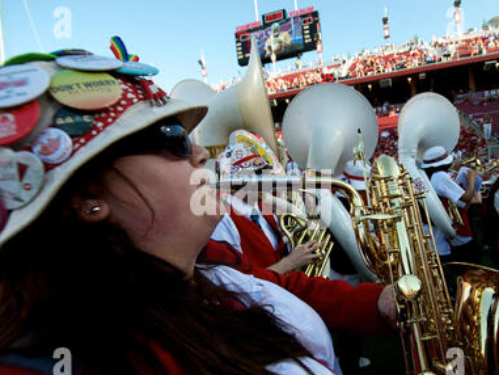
What is the longest dimension of the white sousaphone bell at pixel 330,148? [metres] Format: JSON
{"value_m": 1.07}
how far between the white sousaphone bell at pixel 330,148 and the sousaphone at pixel 422,137
[metres] Format: JSON
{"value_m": 1.26}
Of the sousaphone at pixel 422,137 and the sunglasses, which lies nearer to the camera? Format: JSON
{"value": "sunglasses"}
So how far away from us is the white sousaphone bell at pixel 330,148 in this picture? [metres] Format: JSON
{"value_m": 2.07}
